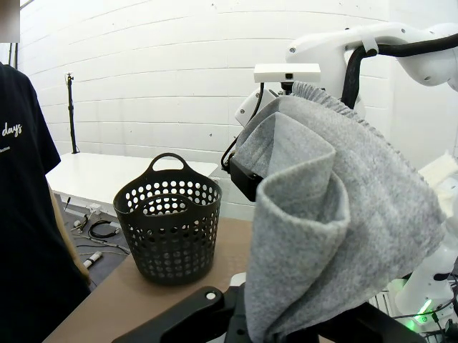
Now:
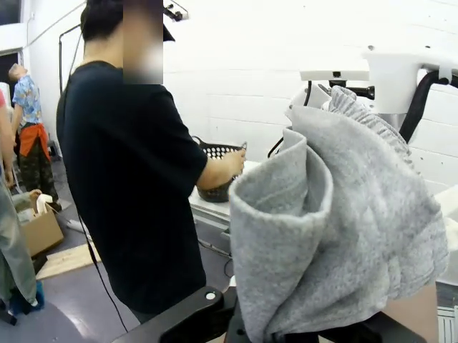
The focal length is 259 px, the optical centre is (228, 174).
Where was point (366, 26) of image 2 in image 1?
[273, 18]
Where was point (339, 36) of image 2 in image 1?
[246, 31]
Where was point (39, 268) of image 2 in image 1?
out of view
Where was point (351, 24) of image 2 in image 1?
[258, 18]
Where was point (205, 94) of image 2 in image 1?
[118, 99]
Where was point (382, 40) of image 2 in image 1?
[289, 30]
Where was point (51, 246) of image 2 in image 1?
out of view
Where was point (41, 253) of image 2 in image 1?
out of view
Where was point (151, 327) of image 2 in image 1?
on the gripper
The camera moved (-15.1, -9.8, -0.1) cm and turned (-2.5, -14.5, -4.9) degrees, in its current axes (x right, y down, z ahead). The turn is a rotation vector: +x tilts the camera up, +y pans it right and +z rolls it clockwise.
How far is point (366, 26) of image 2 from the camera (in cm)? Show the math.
Same point in image 1: (273, 18)
Lens distortion: too large to triangulate
Depth by eye ≈ 136.0 cm
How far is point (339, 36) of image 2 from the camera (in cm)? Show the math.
Same point in image 1: (246, 31)
Lens distortion: too large to triangulate
Depth by eye ≈ 147.7 cm
